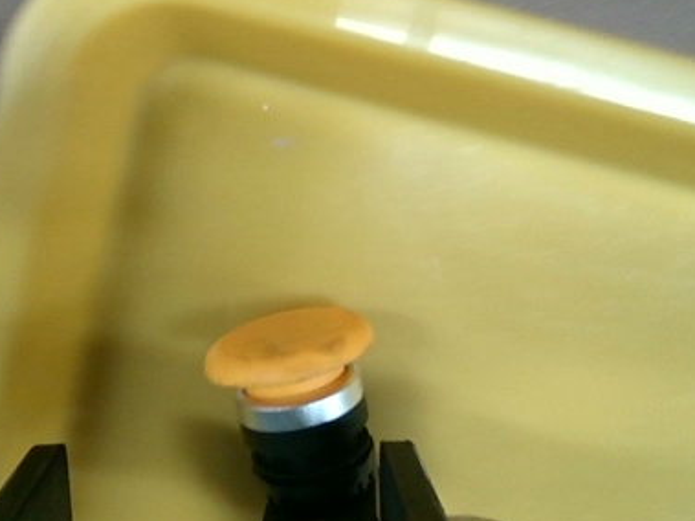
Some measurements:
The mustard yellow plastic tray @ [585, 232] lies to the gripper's right.
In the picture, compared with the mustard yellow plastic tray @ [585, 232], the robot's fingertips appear lower.
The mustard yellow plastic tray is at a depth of 17.4 cm.
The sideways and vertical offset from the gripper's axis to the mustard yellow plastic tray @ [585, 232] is 8.9 cm to the right and 5.3 cm up.
